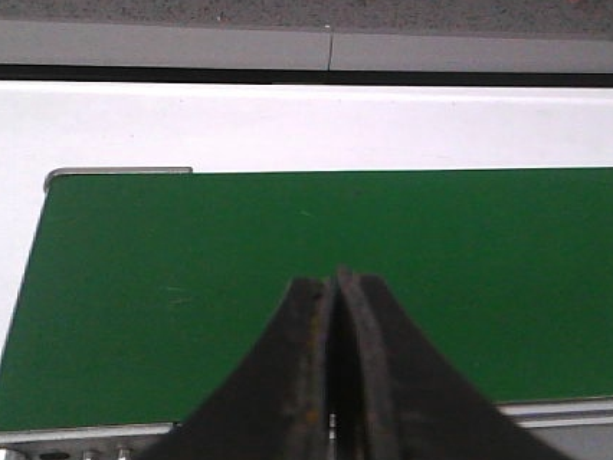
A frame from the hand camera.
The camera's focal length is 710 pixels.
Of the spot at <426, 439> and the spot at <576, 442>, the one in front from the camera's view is the spot at <426, 439>.
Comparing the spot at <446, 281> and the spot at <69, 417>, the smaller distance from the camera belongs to the spot at <69, 417>.
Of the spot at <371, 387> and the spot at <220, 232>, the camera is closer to the spot at <371, 387>.
